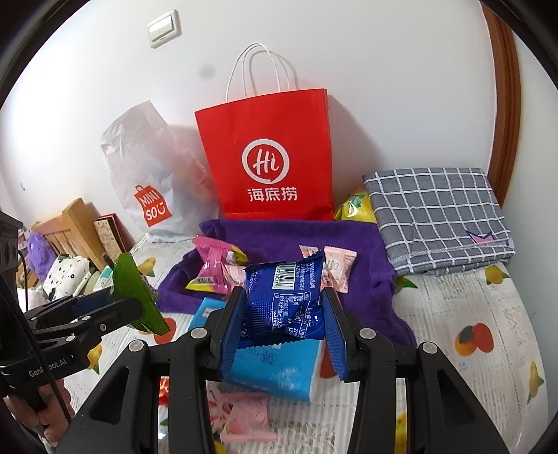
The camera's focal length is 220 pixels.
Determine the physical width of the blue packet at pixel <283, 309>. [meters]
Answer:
0.040 m.
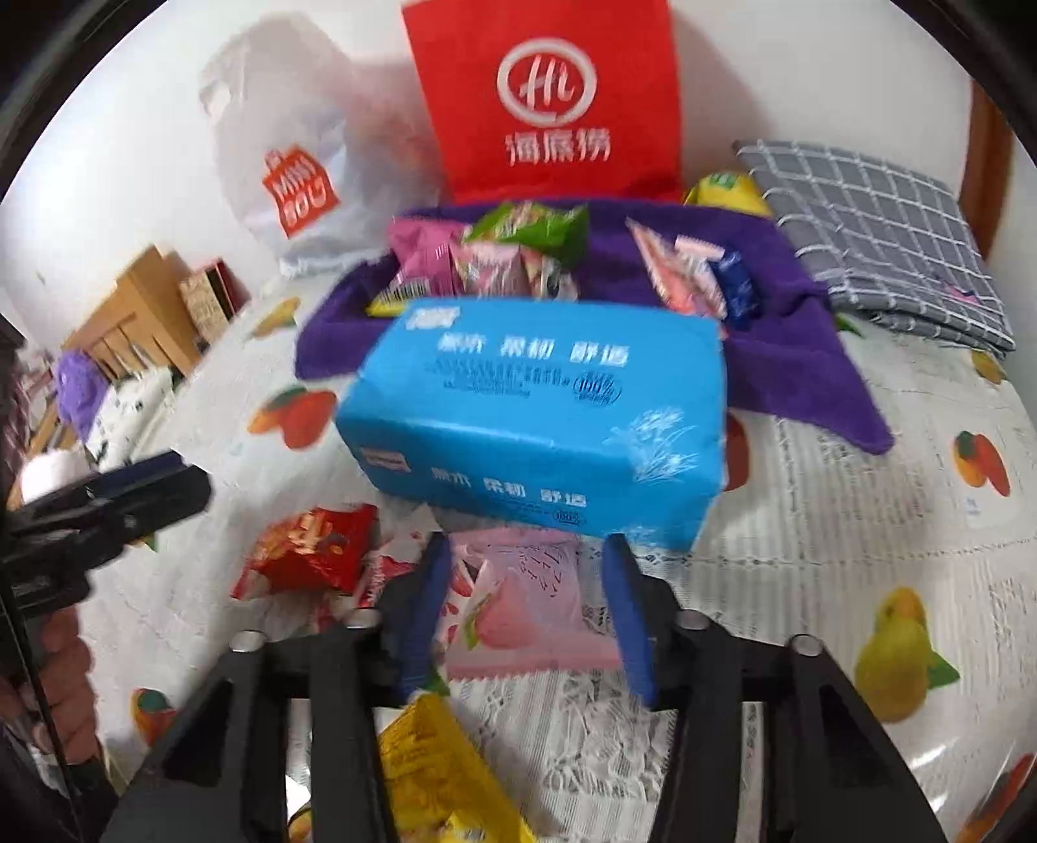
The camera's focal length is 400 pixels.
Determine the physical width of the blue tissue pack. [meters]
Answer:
0.097 m.
